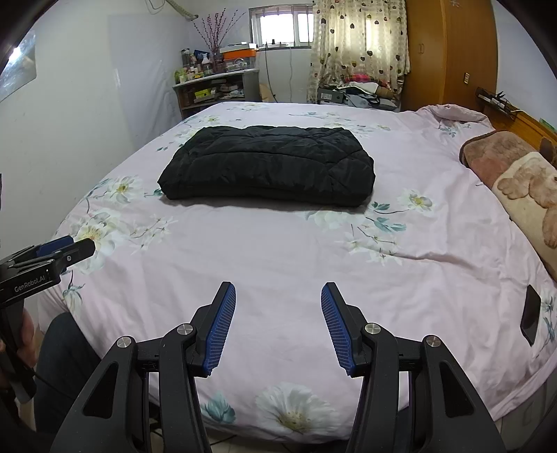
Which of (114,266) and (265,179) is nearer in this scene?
(114,266)

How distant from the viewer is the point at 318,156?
43.2 cm

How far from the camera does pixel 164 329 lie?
0.822 feet

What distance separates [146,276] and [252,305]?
18.7 cm

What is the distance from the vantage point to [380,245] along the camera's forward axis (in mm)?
360

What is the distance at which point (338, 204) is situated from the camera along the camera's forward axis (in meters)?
0.431

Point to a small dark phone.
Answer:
(531, 313)

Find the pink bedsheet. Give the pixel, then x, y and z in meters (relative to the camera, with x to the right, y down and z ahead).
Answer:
(278,251), at (0.004, 0.031, 0.360)

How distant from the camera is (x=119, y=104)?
92.9 centimetres

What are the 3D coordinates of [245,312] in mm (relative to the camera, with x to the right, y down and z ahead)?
(-42, 109, 277)

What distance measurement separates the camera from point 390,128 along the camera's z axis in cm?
78.1

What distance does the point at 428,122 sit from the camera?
0.883m

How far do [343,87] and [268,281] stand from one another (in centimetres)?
179.8

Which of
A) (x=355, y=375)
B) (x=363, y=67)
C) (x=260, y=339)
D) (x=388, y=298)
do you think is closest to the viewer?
(x=355, y=375)

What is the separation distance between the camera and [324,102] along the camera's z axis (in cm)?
149.4

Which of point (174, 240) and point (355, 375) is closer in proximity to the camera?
point (355, 375)

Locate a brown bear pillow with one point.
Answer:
(518, 184)

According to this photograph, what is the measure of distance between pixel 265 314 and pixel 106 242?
367 millimetres

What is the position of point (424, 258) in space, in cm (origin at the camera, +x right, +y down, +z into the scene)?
(28.1, 4.7, 33.1)

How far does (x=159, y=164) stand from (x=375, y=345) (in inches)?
26.63
